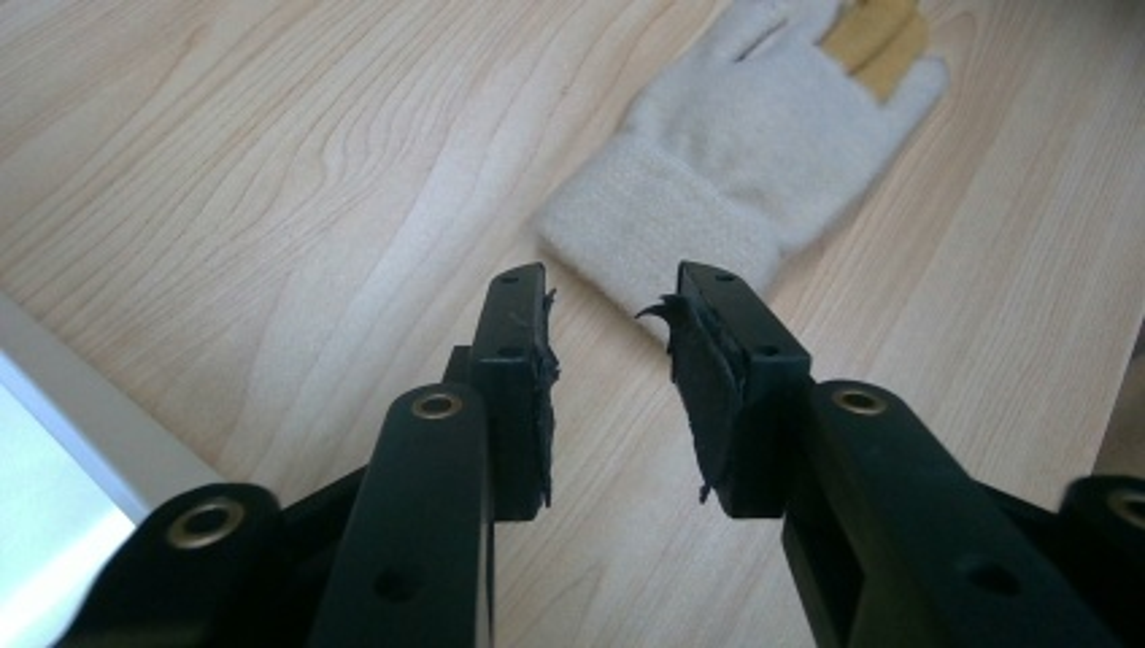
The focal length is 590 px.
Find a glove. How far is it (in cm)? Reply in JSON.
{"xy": [757, 141], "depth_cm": 19.9}
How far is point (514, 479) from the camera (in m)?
0.084
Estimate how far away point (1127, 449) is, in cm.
20.7
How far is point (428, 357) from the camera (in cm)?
18.4
